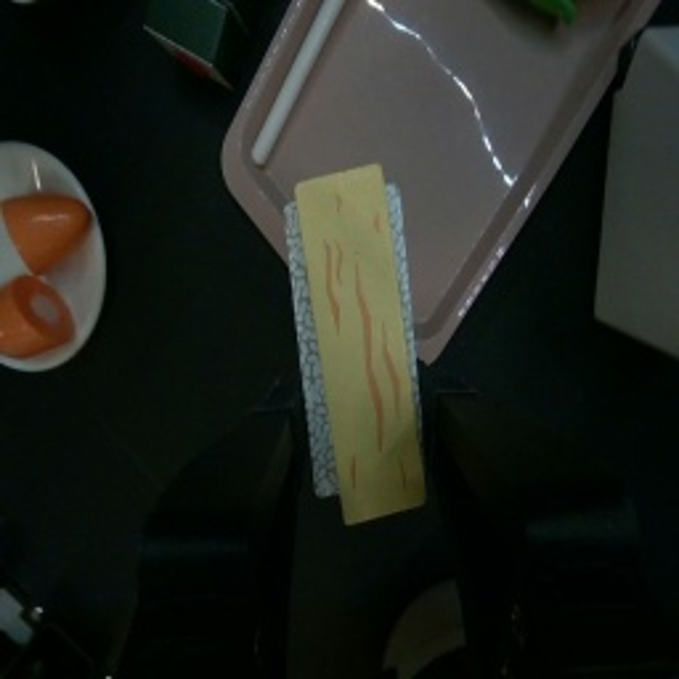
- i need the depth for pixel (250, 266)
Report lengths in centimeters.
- about 24.3 centimeters
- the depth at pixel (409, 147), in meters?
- about 0.227 meters
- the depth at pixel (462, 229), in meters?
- about 0.230 meters
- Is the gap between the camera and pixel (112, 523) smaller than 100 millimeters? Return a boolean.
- false
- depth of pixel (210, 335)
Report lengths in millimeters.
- about 249 millimeters
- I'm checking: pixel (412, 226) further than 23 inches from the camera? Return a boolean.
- false
